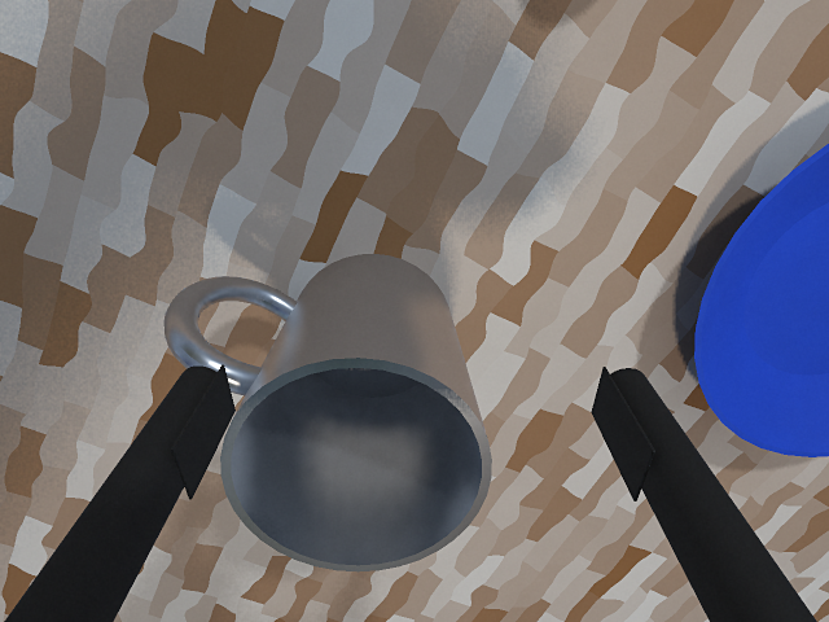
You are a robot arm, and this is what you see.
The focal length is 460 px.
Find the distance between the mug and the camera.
0.213 m.
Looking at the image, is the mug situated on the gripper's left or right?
Left.
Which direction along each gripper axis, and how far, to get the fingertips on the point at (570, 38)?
Right 0.063 m, up 0.080 m, forward 0.123 m.
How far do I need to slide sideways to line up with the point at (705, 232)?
Right 0.139 m.
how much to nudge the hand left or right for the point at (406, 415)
Left 0.004 m.
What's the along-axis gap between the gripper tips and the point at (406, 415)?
0.074 m.
